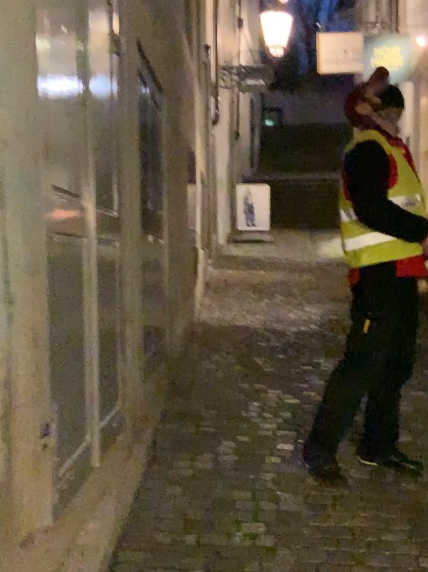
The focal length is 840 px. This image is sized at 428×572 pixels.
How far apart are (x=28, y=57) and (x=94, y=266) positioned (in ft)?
2.59

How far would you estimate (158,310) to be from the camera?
172 inches

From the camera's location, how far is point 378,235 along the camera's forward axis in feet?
11.3

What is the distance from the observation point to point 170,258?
454 cm

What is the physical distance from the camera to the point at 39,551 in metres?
1.89

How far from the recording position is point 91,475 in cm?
248

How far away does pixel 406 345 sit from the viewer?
141 inches

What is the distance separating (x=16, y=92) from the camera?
69.7 inches

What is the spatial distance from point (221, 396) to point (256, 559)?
6.37 feet

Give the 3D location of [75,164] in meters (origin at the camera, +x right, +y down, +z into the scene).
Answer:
(-0.38, -0.33, 2.33)

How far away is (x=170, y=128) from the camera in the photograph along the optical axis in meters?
4.50

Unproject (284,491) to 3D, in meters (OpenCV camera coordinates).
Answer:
(0.29, 0.84, 3.36)

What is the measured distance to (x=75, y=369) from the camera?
2.36m

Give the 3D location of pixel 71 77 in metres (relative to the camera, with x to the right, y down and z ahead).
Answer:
(-0.38, -0.55, 2.28)

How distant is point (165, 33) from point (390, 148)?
1.49 meters
